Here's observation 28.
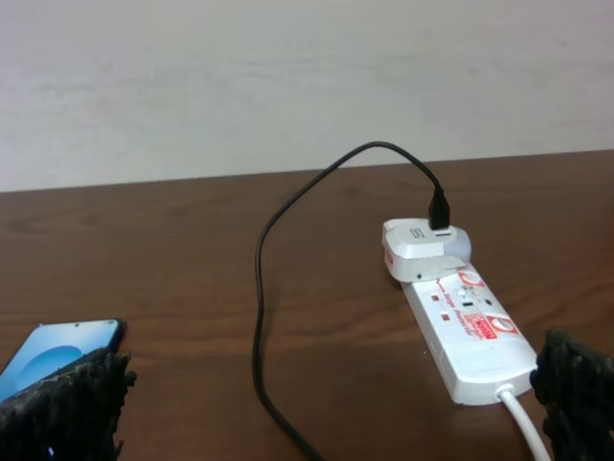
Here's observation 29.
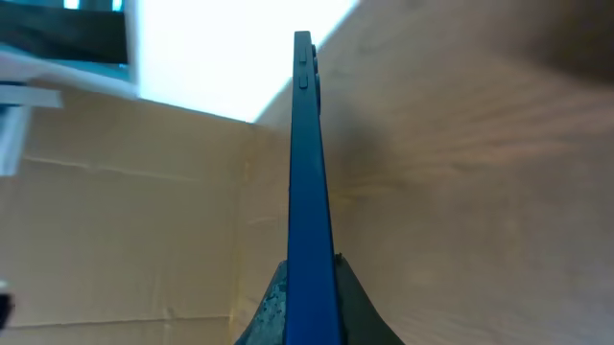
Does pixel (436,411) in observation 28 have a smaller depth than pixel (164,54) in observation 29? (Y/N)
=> Y
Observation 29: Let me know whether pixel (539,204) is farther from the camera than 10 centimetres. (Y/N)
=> Y
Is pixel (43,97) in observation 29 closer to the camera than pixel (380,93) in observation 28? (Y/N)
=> N
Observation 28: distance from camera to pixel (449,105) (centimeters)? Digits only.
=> 59.7
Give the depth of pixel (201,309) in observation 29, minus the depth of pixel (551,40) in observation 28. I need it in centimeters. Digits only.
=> 26.2
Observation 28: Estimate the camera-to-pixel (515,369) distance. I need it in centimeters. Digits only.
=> 26.4
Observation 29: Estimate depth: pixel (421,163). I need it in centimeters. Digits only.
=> 35.1
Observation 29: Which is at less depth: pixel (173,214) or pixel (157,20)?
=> pixel (157,20)
